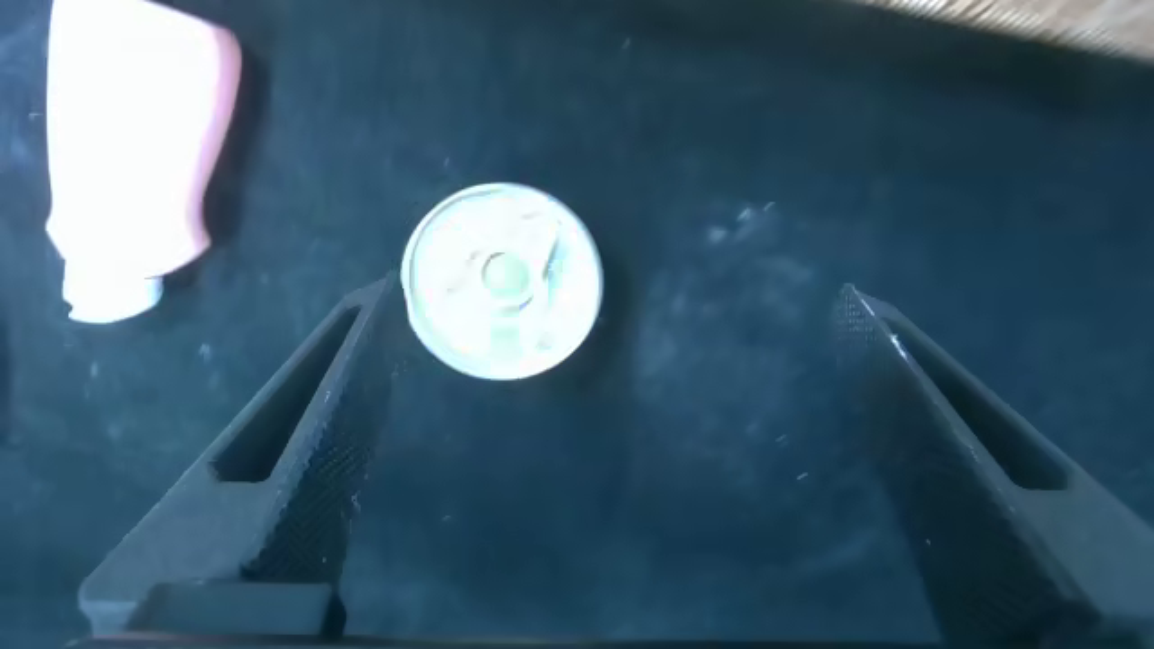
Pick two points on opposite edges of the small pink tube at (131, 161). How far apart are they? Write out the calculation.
Physical span ≈ 5.6 cm
Edge pixels: (49, 161), (215, 161)
Span in the image = 215 − 49 = 166 px
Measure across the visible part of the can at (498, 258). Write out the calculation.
Physical span ≈ 6.6 cm
Edge pixels: (483, 184), (522, 377)
Span in the image = √((522 − 483)² + (377 − 184)²) = 197 px
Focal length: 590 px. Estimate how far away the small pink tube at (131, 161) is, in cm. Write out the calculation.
Depth = focal length × physical span ÷ span in the image = 590 × 5.6 ÷ 166 = 19.9 cm
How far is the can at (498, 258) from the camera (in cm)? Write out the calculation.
Depth = focal length × physical span ÷ span in the image = 590 × 6.6 ÷ 197 = 19.8 cm
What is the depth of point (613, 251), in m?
0.225
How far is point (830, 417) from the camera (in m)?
0.237
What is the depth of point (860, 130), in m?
0.210
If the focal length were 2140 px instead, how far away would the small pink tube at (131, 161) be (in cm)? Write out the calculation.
Depth = focal length × physical span ÷ span in the image = 2140 × 5.6 ÷ 166 = 72.2 cm
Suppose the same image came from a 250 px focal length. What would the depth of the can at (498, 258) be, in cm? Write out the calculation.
Depth = focal length × physical span ÷ span in the image = 250 × 6.6 ÷ 197 = 8.4 cm
